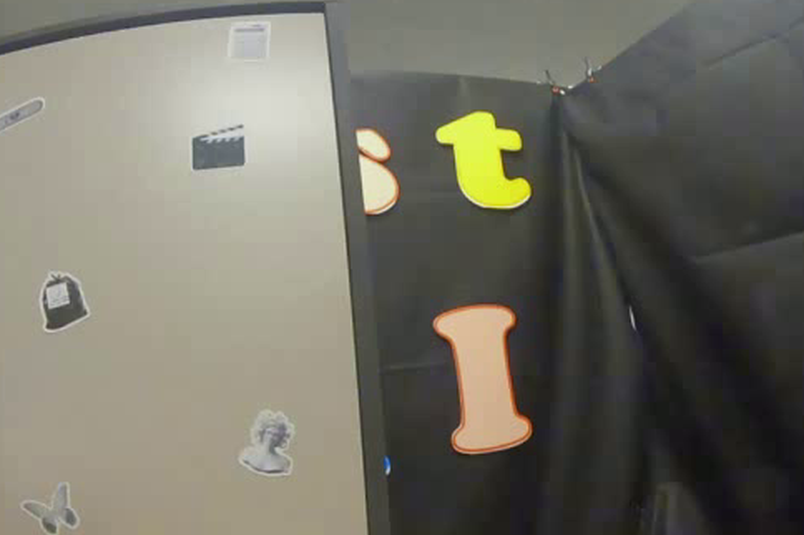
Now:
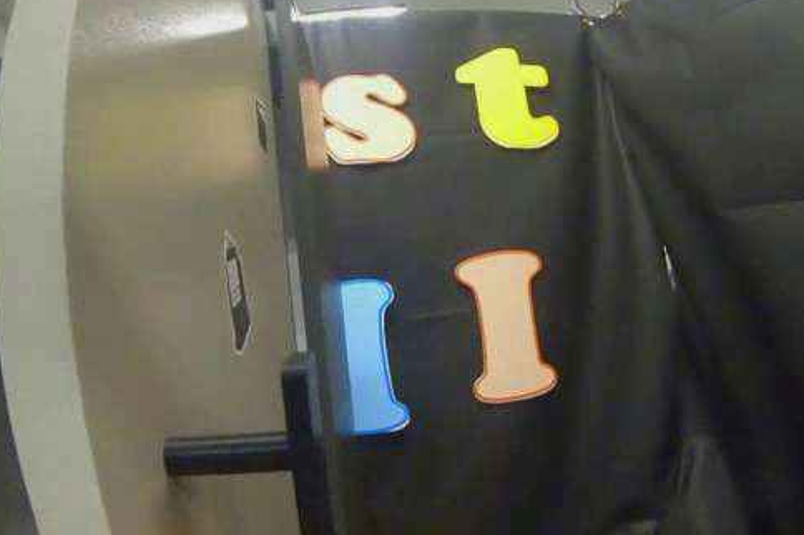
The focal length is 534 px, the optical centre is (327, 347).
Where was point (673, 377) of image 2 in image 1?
[641, 422]
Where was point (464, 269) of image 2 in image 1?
[442, 322]
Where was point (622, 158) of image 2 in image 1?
[588, 220]
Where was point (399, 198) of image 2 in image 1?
[380, 252]
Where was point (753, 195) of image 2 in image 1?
[709, 242]
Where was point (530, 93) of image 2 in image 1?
[505, 156]
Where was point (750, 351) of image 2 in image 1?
[713, 385]
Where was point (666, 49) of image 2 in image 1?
[632, 118]
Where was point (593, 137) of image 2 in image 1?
[561, 200]
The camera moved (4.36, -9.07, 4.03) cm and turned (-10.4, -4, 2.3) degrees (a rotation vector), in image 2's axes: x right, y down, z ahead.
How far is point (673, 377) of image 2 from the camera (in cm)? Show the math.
In image 1: (641, 422)
Lens distortion: too large to triangulate
Depth by eye ≈ 87.9 cm
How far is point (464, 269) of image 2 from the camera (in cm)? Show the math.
In image 1: (442, 322)
Lens distortion: too large to triangulate
Depth by eye ≈ 95.2 cm
